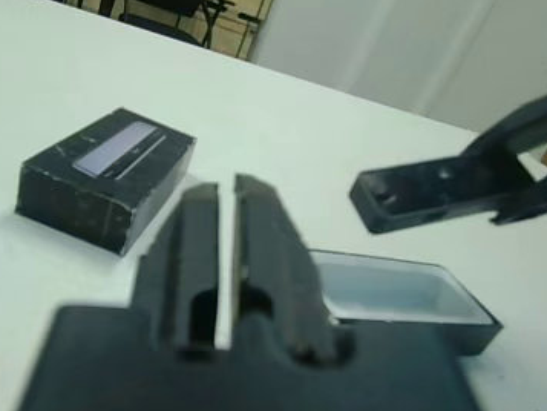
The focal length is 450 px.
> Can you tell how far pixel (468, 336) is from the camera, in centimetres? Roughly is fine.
18 cm
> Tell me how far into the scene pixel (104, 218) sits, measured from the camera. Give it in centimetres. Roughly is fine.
15 cm
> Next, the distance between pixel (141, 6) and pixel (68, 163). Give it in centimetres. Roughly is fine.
141 cm
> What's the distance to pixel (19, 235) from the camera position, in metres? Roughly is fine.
0.14 m
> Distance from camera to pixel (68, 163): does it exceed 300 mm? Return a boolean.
false
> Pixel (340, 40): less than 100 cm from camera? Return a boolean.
false
